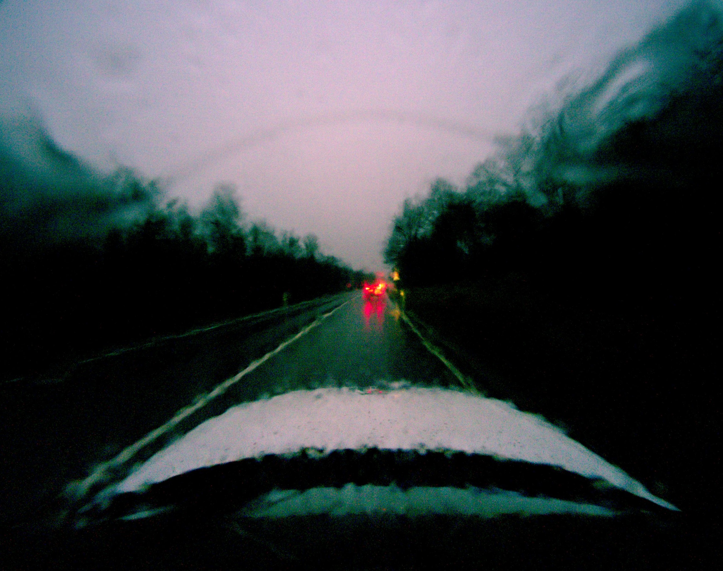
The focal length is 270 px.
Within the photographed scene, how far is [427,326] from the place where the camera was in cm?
990

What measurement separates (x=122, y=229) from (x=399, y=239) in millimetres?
26688

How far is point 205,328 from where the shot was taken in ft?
32.5

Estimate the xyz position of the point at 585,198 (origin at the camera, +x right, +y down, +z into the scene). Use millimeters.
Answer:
(6643, -2546, 8221)

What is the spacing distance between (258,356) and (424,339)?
4.37m

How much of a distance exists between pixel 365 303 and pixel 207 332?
17.4m

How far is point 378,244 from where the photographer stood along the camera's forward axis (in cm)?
3533

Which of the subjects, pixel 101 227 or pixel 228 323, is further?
pixel 101 227

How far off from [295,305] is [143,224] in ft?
37.7

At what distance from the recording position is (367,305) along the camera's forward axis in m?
26.2

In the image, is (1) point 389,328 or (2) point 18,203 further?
(1) point 389,328

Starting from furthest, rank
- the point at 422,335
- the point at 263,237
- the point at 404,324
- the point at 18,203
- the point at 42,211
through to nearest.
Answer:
the point at 263,237 → the point at 404,324 → the point at 42,211 → the point at 18,203 → the point at 422,335

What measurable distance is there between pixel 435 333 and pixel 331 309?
28.1 ft

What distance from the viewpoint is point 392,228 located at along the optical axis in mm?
34791

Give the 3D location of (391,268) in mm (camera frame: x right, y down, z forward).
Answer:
(3259, -2019, 35473)

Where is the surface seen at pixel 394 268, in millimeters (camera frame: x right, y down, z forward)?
(3628, -2048, 35489)

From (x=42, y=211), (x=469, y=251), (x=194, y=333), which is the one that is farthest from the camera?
(x=469, y=251)

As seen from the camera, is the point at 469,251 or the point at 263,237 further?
the point at 263,237

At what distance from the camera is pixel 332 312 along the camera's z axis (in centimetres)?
1464

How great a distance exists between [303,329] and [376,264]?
88.7 ft

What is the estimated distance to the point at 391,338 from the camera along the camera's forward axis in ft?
115

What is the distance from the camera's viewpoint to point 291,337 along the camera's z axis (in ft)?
25.1

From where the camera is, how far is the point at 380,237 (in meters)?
35.2
